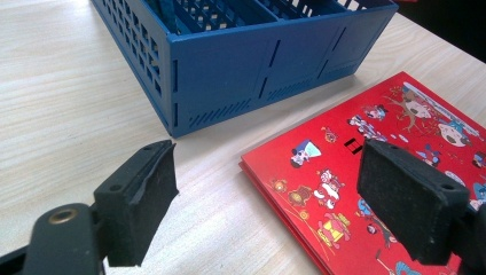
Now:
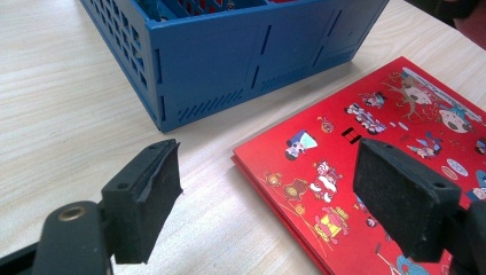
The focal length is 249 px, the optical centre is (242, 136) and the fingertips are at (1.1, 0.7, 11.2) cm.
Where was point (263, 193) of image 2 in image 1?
[268, 198]
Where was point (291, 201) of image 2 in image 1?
[296, 206]
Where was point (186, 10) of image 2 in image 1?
[198, 23]
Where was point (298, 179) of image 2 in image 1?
[303, 186]
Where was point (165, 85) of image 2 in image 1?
[180, 93]
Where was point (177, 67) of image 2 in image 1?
[192, 76]
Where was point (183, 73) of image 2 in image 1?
[197, 83]
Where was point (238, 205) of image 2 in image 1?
[245, 209]
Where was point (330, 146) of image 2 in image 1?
[333, 155]
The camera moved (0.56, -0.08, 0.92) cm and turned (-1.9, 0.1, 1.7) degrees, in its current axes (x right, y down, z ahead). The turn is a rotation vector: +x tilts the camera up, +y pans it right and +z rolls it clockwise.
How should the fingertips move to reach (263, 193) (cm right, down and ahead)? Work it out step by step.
Match in image 1: (268, 198)
Lens distortion: small
With the camera's turn undone = (268, 198) rotated by (1.9, -0.1, -1.7) degrees = (269, 189)
Shift in x = 269 − 263 = 6 px, too small to triangulate
Estimated depth ≈ 16.7 cm
Right of the camera = (x − centre x) × depth / focal length = (263 − 242) × 16.7 / 249 = 1.4 cm
Down from the camera = (y − centre y) × depth / focal length = (193 − 136) × 16.7 / 249 = 3.8 cm
Offset = (right, down, depth) − fingertips = (1.4, 3.8, 16.7) − (1.1, 0.7, 11.2) = (0.3, 3.1, 5.5) cm
Between the fingers? no
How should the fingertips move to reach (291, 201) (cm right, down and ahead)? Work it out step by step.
Match in image 1: (296, 206)
Lens distortion: small
With the camera's turn undone = (296, 206) rotated by (1.9, -0.1, -1.7) degrees = (297, 196)
Shift in x = 297 − 291 = 6 px, too small to triangulate
Estimated depth ≈ 15.8 cm
Right of the camera = (x − centre x) × depth / focal length = (291 − 242) × 15.8 / 249 = 3.1 cm
Down from the camera = (y − centre y) × depth / focal length = (201 − 136) × 15.8 / 249 = 4.1 cm
Offset = (right, down, depth) − fingertips = (3.1, 4.1, 15.8) − (1.1, 0.7, 11.2) = (2.0, 3.4, 4.6) cm
Between the fingers? no
